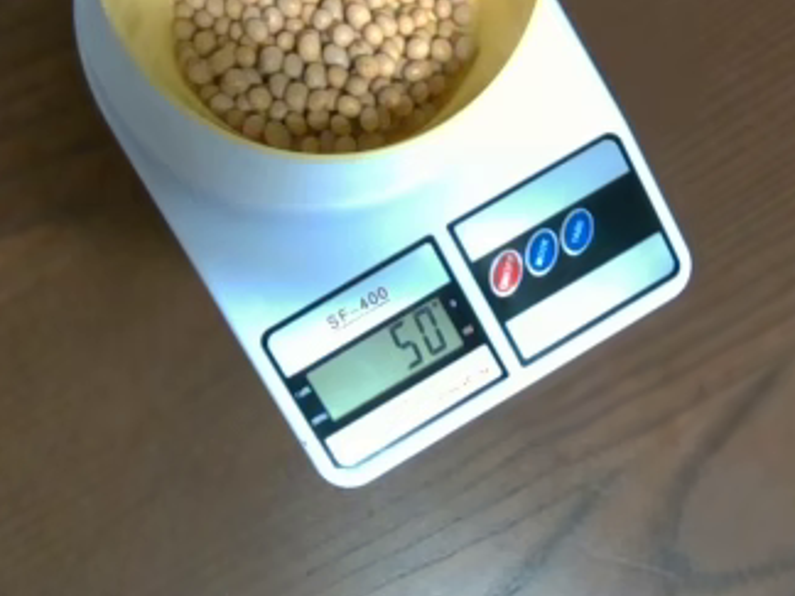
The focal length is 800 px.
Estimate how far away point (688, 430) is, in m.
0.30
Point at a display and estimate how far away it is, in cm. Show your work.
Location: (415, 339)
Edge pixels: (320, 396), (450, 321)
Apparent size = √((450 − 320)² + (396 − 321)²) = 150 px
Real size ≈ 5.1 cm
Distance from the camera = focal length × real size / apparent size = 800 × 5.1 / 150 = 27.2 cm
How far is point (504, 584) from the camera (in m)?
0.29
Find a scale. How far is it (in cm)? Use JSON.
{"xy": [420, 273], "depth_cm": 26.8}
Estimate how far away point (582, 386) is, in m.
0.29
